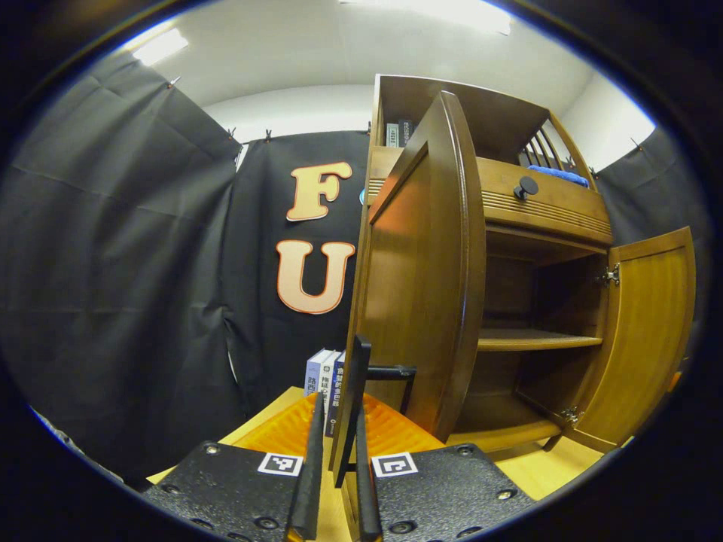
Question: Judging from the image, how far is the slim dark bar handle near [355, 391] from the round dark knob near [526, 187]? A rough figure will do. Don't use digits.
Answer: Forty centimetres.

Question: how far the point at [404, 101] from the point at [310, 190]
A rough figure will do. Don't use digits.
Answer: Fifty-three centimetres.

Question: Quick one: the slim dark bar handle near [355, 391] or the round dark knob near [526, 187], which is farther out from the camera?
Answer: The round dark knob.

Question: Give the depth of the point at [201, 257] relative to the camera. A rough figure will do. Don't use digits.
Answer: Seventy-five centimetres.

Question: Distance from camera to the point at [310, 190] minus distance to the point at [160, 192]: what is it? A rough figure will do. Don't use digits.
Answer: Thirty-five centimetres.

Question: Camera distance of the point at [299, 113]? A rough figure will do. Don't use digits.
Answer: One hundred eleven centimetres.

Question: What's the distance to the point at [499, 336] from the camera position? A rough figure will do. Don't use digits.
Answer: Forty-two centimetres.

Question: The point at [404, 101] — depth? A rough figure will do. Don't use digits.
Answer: Fifty-eight centimetres.

